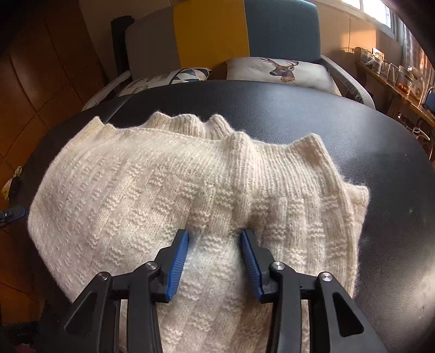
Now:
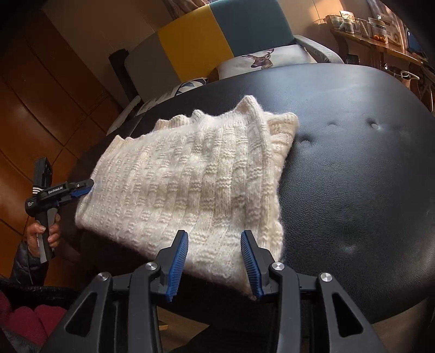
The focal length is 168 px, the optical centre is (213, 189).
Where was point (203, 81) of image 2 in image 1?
[207, 72]
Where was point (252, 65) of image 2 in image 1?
[271, 72]
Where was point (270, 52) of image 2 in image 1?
[293, 64]
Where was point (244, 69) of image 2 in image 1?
[261, 74]
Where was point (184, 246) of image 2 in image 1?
on the gripper
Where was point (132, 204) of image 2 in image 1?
hidden
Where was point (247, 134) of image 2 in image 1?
[328, 226]
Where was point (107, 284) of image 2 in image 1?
on the gripper
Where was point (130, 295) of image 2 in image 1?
on the gripper
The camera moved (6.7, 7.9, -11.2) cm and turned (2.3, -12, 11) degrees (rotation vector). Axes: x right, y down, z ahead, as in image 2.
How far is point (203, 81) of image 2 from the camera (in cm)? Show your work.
Match in image 1: (207, 72)
Lens distortion: too large to triangulate
Depth ~ 85.3 cm
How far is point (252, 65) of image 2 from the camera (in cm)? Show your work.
Match in image 1: (271, 72)
Lens distortion: too large to triangulate
Depth ~ 60.7 cm
